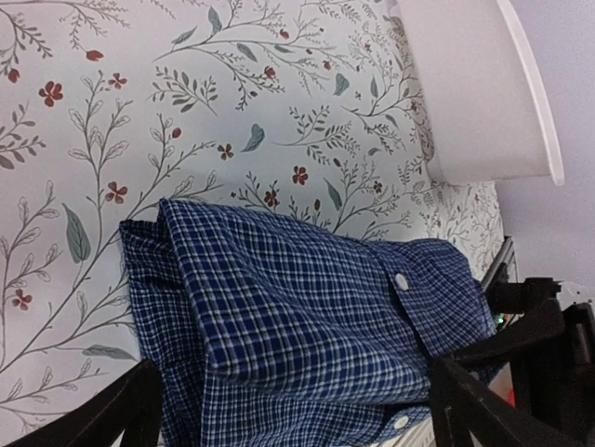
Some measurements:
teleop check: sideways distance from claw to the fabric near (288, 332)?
Left by 3 millimetres
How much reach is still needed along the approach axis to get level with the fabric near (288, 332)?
30 millimetres
